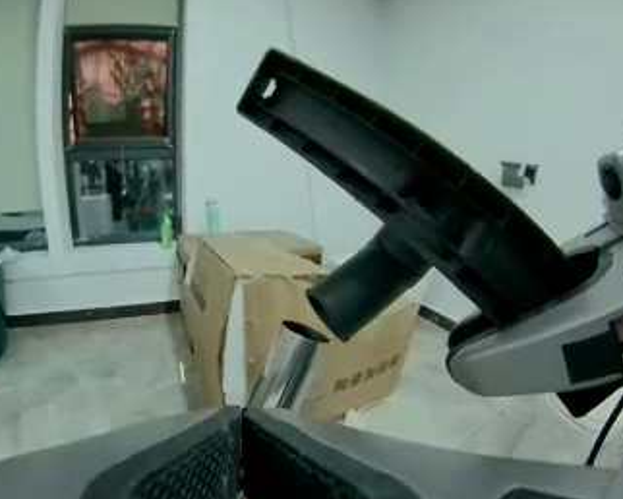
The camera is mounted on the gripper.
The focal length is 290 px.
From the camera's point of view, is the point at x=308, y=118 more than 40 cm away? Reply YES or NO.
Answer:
NO
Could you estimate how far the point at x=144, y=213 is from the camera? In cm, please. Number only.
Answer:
174.9
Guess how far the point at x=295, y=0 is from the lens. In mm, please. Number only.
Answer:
1705
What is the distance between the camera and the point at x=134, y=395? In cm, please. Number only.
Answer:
100.2
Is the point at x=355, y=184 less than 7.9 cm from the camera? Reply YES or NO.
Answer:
NO
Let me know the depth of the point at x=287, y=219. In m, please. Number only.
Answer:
2.040
